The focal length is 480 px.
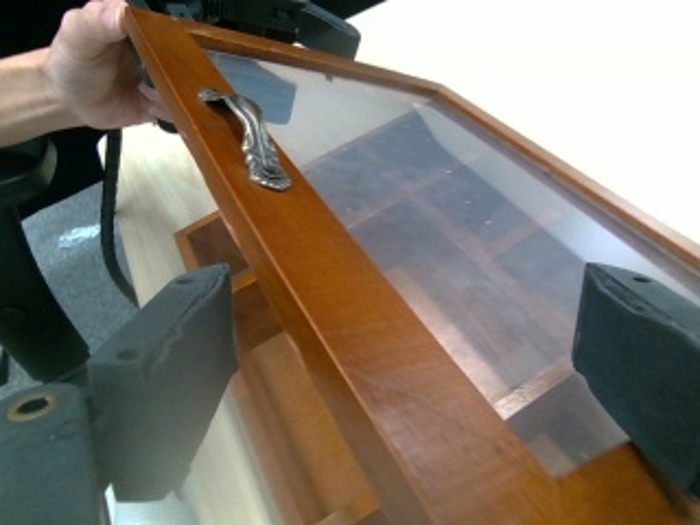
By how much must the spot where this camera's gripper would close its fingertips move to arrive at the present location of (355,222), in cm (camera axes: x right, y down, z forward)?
(-1.0, -2.0, 5.1)

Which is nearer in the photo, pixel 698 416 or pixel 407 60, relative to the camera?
pixel 698 416

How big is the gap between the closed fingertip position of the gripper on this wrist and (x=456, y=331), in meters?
0.02

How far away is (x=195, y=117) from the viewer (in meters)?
0.15

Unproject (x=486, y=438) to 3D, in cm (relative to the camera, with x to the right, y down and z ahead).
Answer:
(2.2, 2.9, 7.6)

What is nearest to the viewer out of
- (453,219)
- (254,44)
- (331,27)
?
(453,219)

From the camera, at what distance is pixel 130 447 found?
67 mm

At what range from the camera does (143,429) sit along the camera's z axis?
0.07 m

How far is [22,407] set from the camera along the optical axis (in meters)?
0.06

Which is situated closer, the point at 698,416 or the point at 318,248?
the point at 698,416

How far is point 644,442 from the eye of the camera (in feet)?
0.26

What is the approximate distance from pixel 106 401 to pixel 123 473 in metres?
0.01

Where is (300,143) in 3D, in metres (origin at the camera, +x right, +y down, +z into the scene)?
(-0.020, -0.049, 0.194)

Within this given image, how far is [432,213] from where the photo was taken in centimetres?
18.8

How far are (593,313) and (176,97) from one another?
0.15m

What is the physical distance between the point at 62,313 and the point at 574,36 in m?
0.59

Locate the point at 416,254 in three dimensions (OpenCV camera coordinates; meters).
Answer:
(0.023, -0.003, 0.160)

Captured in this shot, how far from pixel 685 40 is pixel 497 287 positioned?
38.0 cm

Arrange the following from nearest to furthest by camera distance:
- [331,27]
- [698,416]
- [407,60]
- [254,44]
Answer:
[698,416] < [254,44] < [331,27] < [407,60]

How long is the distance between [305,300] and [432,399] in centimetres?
2.8

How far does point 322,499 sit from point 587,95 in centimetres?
35.0

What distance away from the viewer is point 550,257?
0.617 ft

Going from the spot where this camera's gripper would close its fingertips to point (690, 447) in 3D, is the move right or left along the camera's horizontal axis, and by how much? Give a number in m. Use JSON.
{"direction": "right", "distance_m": 0.039}

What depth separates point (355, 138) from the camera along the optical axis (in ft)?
0.71

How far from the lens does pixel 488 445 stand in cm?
7.6

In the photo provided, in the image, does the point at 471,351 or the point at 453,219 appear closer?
the point at 471,351

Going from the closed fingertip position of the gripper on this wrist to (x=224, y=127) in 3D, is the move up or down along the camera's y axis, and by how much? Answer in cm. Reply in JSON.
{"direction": "up", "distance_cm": 5.0}
